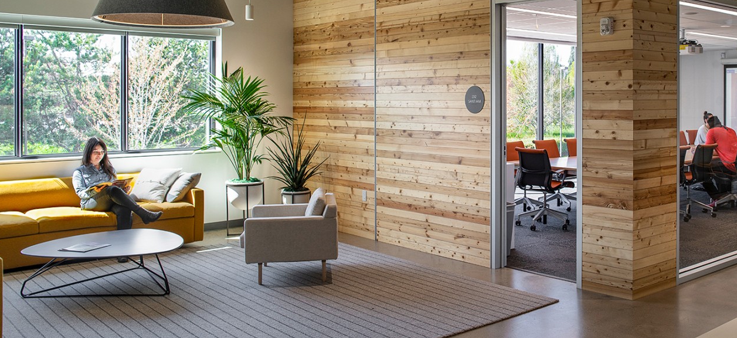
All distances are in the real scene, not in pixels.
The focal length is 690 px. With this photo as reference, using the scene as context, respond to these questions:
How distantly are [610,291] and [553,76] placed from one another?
25.0 feet

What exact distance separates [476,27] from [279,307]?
3149 millimetres

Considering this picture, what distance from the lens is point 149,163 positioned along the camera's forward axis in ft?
26.8

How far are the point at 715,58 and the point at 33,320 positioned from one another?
19.7ft

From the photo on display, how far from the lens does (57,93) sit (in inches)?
306

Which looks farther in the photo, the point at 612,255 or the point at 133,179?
the point at 133,179

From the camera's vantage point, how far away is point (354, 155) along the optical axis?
8098mm

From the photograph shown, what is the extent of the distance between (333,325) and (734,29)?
4654 millimetres

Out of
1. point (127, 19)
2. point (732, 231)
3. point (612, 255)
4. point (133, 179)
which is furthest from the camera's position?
point (133, 179)

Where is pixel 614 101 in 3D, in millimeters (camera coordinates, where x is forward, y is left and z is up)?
(5329, -1918, 529)

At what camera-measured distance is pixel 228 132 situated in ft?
27.7

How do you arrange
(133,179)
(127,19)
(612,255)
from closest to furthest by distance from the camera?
(127,19)
(612,255)
(133,179)

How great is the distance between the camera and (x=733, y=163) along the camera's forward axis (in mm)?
6583

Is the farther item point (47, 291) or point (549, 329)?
point (47, 291)

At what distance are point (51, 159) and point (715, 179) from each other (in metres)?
6.74

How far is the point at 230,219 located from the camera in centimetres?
875

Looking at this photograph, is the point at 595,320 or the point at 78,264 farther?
the point at 78,264

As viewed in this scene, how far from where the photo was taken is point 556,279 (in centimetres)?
601

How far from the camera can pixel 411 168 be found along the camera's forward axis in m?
7.32

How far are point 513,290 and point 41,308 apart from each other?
3.66m

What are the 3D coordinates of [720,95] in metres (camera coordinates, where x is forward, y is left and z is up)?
(6.27, -3.26, 0.68)

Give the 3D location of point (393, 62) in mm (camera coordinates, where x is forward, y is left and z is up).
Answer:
(7471, -275, 1151)

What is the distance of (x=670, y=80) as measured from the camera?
18.2 feet
